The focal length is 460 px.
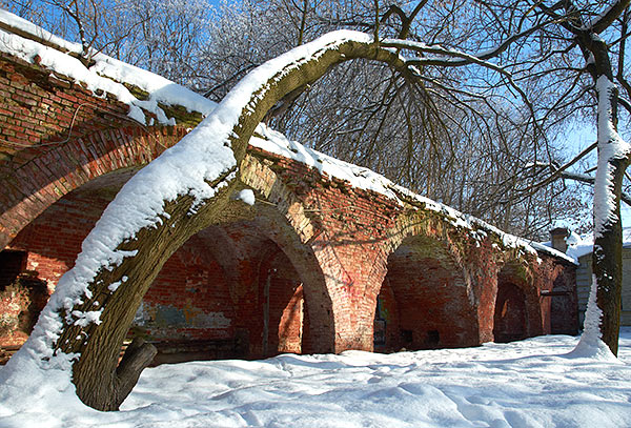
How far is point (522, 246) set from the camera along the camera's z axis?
12.3 m

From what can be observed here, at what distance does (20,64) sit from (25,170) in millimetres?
907

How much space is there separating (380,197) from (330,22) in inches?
111

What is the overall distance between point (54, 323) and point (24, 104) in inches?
97.3

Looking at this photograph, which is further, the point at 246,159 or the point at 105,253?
the point at 246,159

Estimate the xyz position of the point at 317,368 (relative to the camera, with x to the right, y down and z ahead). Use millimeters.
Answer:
(18, 1717, 5062)

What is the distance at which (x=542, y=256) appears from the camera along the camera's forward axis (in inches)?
552

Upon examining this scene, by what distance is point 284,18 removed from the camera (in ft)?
25.3

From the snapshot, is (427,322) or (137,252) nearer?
(137,252)

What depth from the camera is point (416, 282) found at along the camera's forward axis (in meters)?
10.3

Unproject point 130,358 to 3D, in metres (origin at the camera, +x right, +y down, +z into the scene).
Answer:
(-1.15, 0.89, 2.83)

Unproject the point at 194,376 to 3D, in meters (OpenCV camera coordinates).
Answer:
(-1.08, 1.44, 4.04)

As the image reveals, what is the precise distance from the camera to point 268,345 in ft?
28.2

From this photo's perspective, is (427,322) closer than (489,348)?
No

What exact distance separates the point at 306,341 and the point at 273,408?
5483 mm

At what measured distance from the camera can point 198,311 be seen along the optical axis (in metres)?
7.96

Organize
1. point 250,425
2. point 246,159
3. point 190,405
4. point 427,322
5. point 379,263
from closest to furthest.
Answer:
1. point 250,425
2. point 190,405
3. point 246,159
4. point 379,263
5. point 427,322

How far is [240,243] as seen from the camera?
8.05 metres

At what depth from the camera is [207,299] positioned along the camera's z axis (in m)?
8.14

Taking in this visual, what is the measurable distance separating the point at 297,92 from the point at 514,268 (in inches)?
361

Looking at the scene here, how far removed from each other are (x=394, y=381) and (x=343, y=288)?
318 centimetres

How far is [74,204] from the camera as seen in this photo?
6.27 meters

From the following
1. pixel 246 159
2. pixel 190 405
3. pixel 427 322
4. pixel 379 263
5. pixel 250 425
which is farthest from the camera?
pixel 427 322
